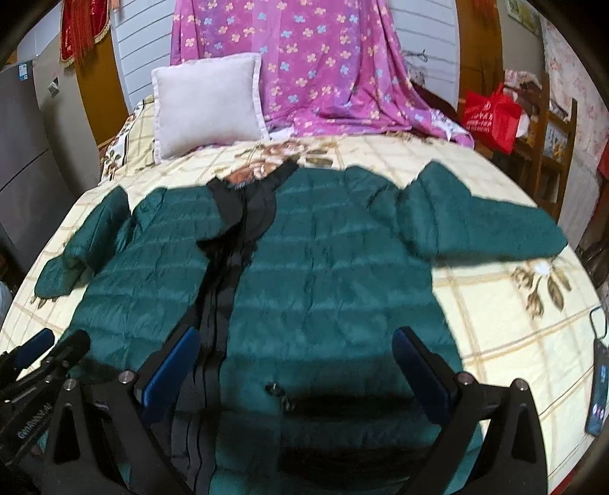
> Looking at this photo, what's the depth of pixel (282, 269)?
23.6 cm
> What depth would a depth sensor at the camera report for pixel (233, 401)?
14.2 cm
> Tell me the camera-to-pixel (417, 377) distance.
7.8 cm
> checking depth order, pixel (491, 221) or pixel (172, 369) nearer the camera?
pixel (172, 369)
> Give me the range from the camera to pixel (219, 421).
13.0 cm
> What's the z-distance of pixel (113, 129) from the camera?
87.2 cm
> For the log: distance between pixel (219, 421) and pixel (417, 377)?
13.3 cm
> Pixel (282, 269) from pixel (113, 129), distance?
142.1 cm
